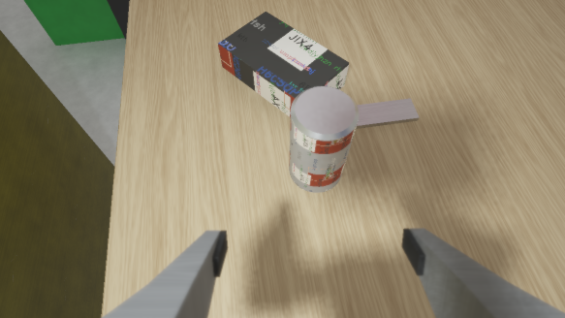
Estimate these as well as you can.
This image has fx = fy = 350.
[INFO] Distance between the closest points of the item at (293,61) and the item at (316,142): 1.5 in
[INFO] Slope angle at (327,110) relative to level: 0°
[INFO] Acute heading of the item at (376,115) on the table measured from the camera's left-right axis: 9°
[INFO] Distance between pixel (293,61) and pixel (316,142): 7.3 in
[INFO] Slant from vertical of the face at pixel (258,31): 90°
